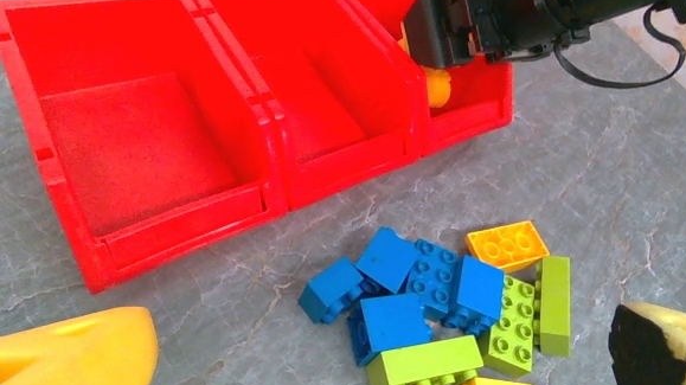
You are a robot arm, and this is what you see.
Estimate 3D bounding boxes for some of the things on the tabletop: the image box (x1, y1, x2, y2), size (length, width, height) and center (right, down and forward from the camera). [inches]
1. blue toy brick: [347, 294, 432, 366]; [1.6, 1.3, 1.2]; [1.0, 3.4, 11.8] in
2. blue toy brick: [299, 257, 367, 325]; [1.3, 1.0, 1.2]; [-0.3, 2.6, 11.9] in
3. green toy brick: [533, 256, 571, 357]; [2.6, 1.1, 1.3]; [5.7, 3.3, 13.3] in

